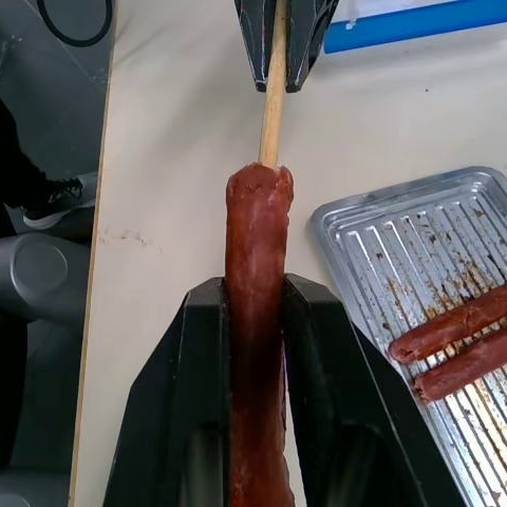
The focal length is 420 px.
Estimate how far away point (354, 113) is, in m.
0.326
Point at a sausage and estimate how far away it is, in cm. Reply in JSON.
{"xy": [458, 322], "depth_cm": 23.0}
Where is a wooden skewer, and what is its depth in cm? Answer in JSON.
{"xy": [278, 55], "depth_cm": 11.8}
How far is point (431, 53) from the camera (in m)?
0.345
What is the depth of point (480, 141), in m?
0.301
